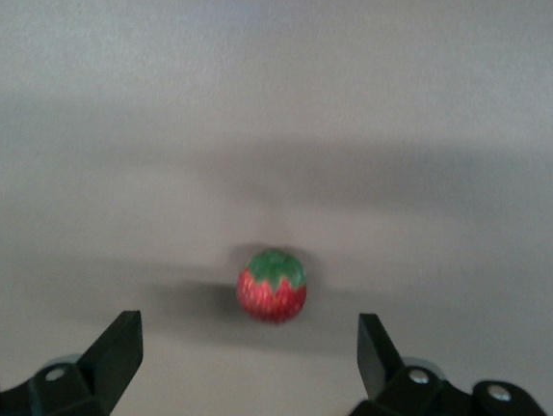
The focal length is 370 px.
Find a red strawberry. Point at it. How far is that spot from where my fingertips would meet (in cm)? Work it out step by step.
Where the fingertips would meet: pixel (253, 321), depth ≈ 16.4 cm
Red strawberry: pixel (272, 281), depth ≈ 16.1 cm
Ahead = object depth − fingertip depth = 16.1 − 16.4 = -0.3 cm
Right of the fingertips ≈ 0.8 cm
Down from the fingertips ≈ -1.9 cm
Total distance = √(ahead² + right² + down²) = √((-0.3)² + 0.8² + (-1.9)²) = 2.1 cm
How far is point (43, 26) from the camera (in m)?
0.16
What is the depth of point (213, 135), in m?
0.17
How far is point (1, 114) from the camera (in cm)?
16.6
